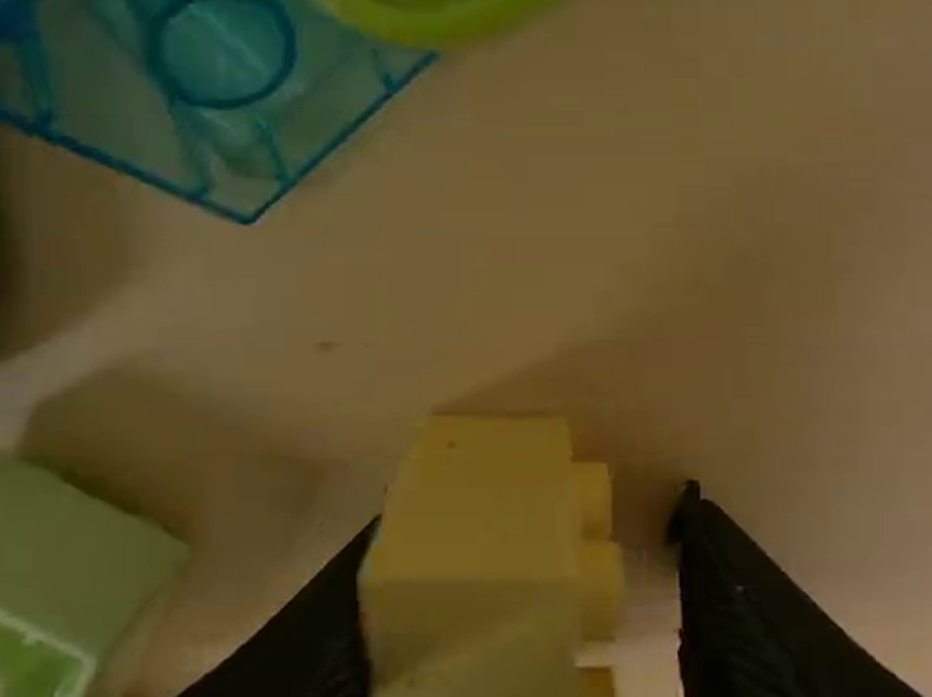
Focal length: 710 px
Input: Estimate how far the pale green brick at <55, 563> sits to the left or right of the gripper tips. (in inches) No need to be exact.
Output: left 2 inches
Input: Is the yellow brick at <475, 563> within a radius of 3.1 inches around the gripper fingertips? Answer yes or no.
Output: yes
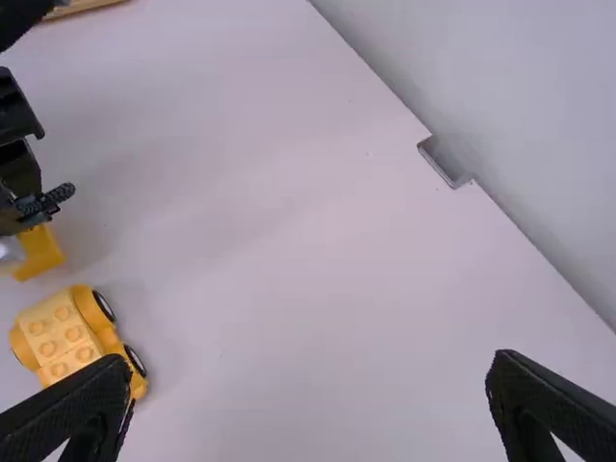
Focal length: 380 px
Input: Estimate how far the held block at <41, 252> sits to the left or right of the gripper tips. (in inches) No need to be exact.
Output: left 8 inches
